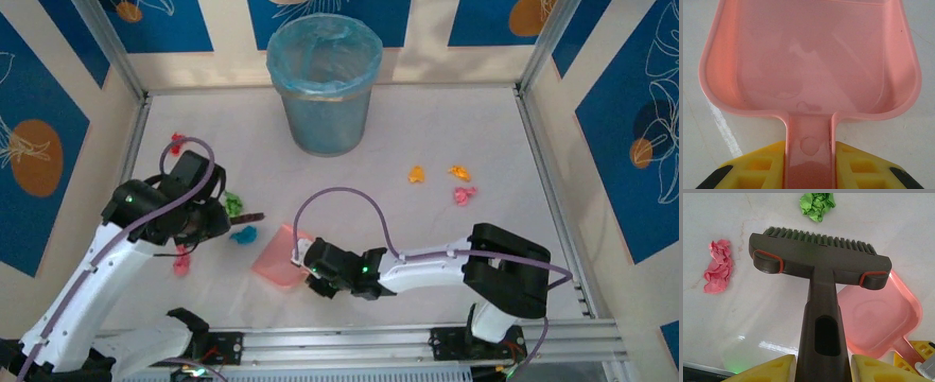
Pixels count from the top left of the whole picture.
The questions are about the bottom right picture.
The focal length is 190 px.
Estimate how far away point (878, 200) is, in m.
0.313
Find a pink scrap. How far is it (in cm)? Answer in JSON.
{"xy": [717, 266], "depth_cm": 27.7}
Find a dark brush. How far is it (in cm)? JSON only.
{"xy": [821, 260], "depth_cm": 17.1}
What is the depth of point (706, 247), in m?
0.284
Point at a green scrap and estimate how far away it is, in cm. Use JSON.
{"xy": [818, 198], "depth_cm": 27.9}
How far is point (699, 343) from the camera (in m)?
0.295
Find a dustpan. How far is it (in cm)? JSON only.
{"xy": [878, 318], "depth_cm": 33.3}
